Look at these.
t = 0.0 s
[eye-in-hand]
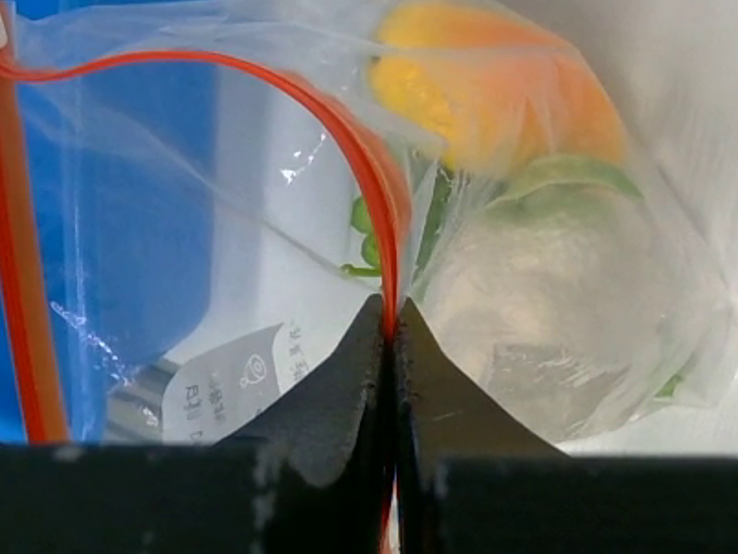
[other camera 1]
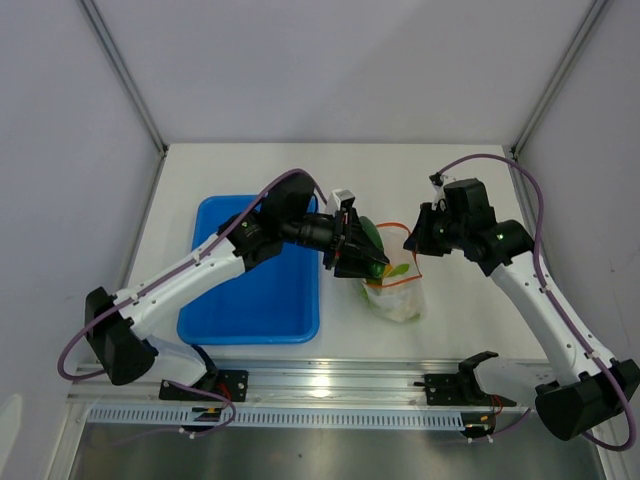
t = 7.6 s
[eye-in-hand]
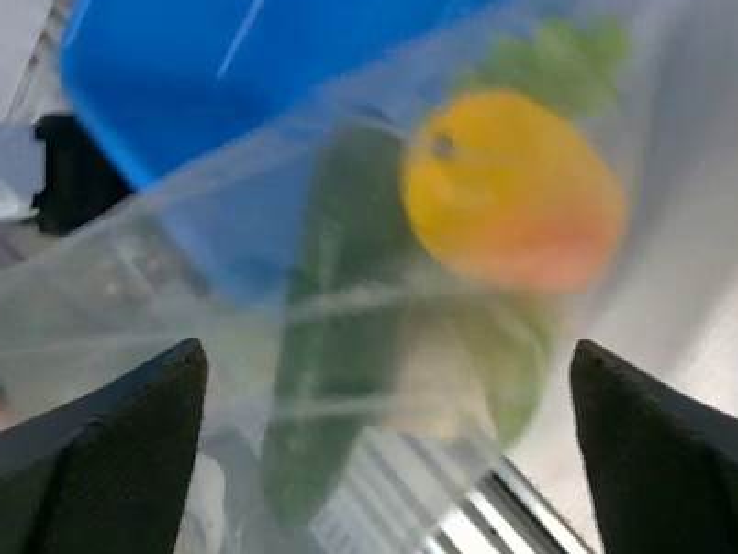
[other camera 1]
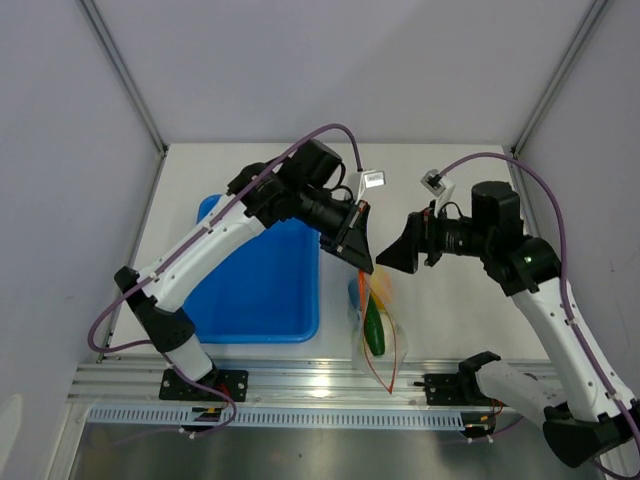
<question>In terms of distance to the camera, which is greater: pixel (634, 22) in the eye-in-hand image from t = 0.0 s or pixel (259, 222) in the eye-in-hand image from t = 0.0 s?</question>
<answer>pixel (259, 222) in the eye-in-hand image from t = 0.0 s</answer>
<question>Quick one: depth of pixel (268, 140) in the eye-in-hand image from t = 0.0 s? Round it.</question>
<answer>around 40 cm</answer>
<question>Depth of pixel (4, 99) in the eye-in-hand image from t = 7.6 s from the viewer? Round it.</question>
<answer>around 84 cm</answer>
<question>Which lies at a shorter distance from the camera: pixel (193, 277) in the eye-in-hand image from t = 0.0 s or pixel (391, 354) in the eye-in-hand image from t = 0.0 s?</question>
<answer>pixel (391, 354) in the eye-in-hand image from t = 0.0 s</answer>
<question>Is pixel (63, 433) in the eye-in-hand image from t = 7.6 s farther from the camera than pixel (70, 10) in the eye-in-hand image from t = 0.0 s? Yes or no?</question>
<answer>no</answer>
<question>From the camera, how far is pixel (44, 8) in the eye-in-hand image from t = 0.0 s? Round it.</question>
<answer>around 46 cm</answer>
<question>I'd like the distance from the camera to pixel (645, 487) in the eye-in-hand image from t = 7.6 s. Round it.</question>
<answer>around 11 cm</answer>
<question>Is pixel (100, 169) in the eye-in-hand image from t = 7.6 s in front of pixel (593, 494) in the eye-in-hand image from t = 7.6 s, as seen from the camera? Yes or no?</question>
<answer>no</answer>
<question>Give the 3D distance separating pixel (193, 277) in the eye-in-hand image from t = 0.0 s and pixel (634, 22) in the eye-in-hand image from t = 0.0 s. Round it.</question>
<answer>around 26 cm</answer>
